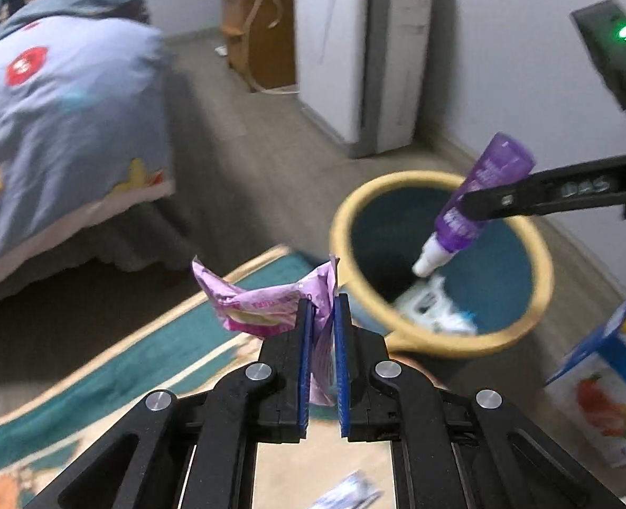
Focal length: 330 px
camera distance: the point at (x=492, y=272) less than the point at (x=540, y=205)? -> Nope
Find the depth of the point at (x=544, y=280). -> Depth: 11.5 inches.
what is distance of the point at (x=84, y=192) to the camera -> Roughly 12.5 inches from the viewpoint.
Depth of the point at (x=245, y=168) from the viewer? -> Its depth is about 34.6 inches.
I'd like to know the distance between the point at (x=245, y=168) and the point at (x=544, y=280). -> 30.9 inches
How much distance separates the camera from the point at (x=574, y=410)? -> About 15.2 inches.
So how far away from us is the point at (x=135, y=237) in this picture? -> Maybe 18.3 inches.
